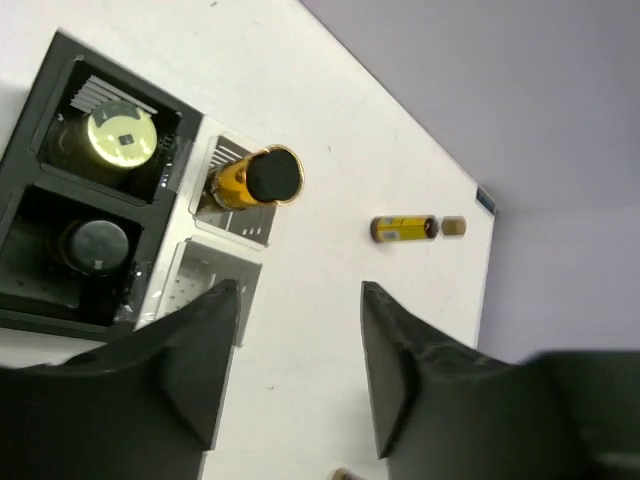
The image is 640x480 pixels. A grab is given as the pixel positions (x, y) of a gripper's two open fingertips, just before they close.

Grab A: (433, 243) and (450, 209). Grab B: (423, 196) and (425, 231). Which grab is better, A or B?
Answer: A

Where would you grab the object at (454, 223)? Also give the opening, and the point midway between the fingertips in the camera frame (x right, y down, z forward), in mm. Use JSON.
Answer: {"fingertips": [[440, 211], [441, 243]], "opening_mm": 48, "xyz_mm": [190, -24, 578]}

